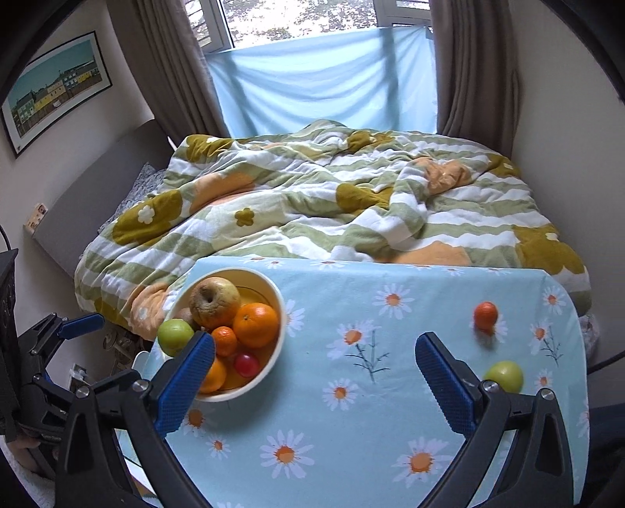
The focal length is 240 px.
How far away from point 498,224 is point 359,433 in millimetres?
687

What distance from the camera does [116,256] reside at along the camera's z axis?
0.696 metres

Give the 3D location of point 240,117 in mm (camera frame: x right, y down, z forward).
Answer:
(-478, -985, 1296)

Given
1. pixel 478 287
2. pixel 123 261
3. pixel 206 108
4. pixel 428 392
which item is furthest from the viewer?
pixel 206 108

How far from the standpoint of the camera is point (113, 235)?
27.39 inches

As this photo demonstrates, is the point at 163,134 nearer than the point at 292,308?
No

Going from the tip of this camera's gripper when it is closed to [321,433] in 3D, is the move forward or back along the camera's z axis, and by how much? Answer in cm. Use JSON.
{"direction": "forward", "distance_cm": 9.5}

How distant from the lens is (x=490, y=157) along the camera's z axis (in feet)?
2.473

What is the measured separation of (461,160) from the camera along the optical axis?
0.734 metres

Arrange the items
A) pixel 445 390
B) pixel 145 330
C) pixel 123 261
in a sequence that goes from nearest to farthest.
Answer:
pixel 445 390 → pixel 145 330 → pixel 123 261

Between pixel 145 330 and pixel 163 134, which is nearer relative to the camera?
pixel 145 330

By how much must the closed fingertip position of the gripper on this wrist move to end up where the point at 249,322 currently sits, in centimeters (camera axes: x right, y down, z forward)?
(-7.6, 2.8, 14.1)

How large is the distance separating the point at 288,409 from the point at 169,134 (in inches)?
66.53

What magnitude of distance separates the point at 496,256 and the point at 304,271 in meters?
0.462

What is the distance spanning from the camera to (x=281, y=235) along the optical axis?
67.9cm

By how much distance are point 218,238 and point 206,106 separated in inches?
38.92

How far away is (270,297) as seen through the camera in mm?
326

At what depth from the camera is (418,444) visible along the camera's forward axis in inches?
7.55

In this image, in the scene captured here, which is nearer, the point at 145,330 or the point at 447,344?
the point at 447,344

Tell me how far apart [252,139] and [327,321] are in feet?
4.051

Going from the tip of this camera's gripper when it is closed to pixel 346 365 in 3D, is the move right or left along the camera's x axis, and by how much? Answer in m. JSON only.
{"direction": "right", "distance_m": 0.039}

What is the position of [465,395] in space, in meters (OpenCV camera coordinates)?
(0.054, 0.045, 0.063)

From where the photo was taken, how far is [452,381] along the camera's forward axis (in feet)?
0.241

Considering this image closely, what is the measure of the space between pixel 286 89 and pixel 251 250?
1.122 m

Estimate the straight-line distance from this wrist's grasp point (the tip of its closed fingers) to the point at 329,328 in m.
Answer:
0.181

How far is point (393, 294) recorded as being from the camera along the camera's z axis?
31.6 centimetres

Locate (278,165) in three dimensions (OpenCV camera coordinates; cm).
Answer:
(-13.2, -39.0, 85.9)
